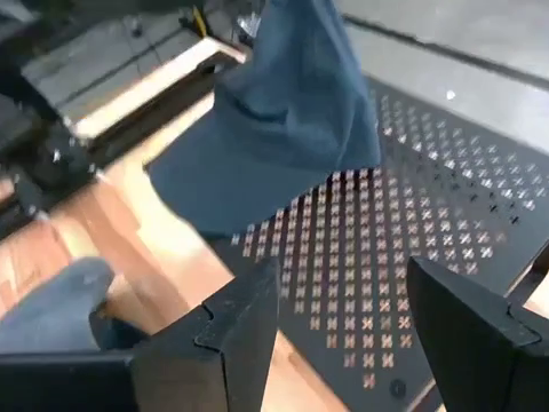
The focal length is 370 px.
Tell me how far the end effector's fingertips are from the hat at 285,132. Tell me briefly.
Answer:
The Euclidean distance from the gripper fingertips to the hat at 285,132 is 18.7cm.
